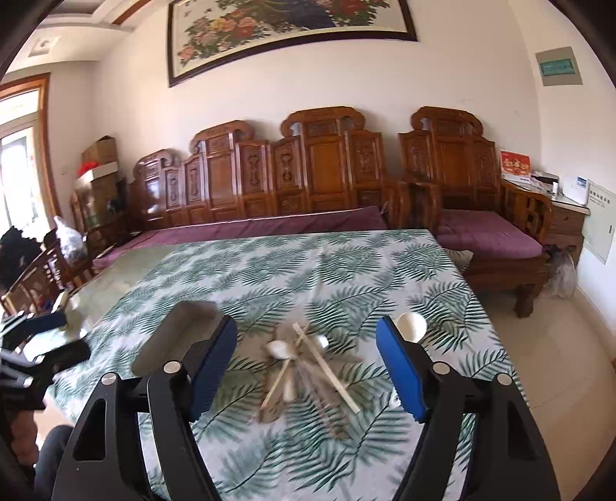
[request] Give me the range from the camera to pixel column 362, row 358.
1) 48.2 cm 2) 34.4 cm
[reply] 2
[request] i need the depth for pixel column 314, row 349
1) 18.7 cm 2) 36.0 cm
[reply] 2
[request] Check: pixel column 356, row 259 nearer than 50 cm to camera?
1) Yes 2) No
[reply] 2
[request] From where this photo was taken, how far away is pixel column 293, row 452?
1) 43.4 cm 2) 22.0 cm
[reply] 2
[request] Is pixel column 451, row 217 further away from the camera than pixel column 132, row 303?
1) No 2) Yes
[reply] 2
